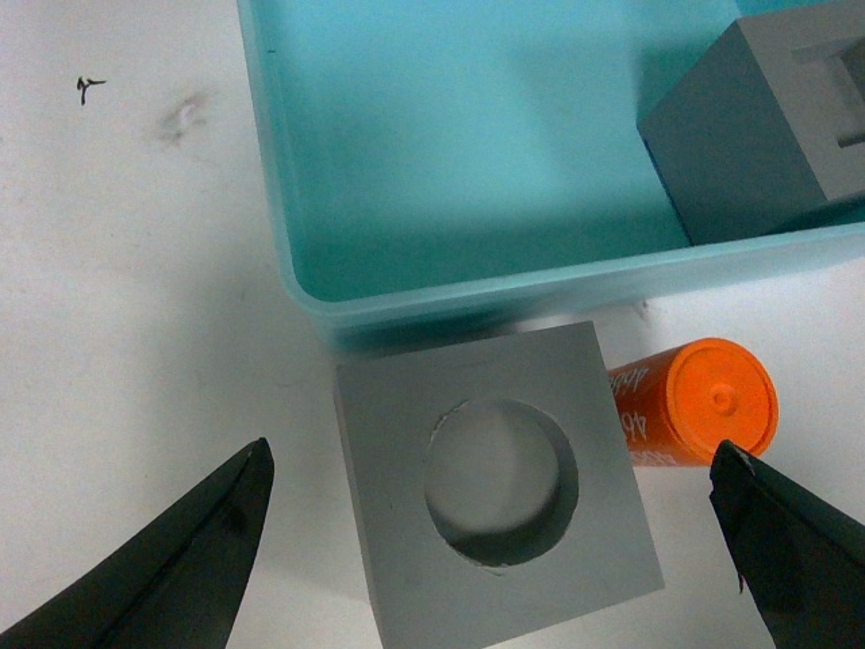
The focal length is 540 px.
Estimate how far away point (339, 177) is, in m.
0.26
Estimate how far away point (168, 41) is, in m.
0.27
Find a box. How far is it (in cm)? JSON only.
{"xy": [460, 162], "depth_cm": 27.8}
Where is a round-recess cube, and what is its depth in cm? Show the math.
Position in the image: (499, 484)
Opposite edges: (356, 516), (630, 464)
Size in the image = sqrt((630 - 356)^2 + (516 - 464)^2) = 279 px
Physical size: about 8.8 cm
Depth = focal length * physical size / size in the image = 540 * 8.8 / 279 = 17.0 cm
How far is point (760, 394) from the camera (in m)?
0.19
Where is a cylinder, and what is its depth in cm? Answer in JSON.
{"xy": [696, 407], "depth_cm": 18.5}
